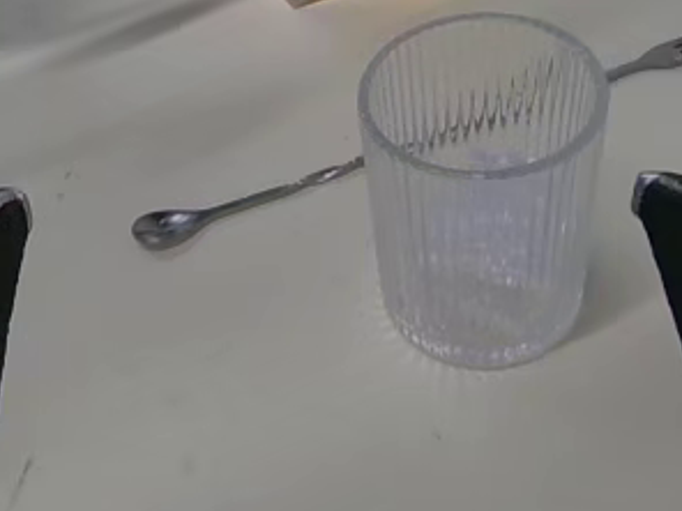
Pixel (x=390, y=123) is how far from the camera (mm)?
It's roughly 276 mm from the lens.
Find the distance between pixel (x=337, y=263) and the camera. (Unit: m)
Approximately 0.336 m.
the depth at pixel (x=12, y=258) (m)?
0.094 m or so.
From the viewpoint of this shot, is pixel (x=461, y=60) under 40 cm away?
yes
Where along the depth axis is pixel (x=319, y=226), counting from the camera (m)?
The camera is 0.347 m from pixel (x=319, y=226).
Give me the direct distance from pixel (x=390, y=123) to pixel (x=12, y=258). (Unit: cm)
Roughly 19.3 cm.
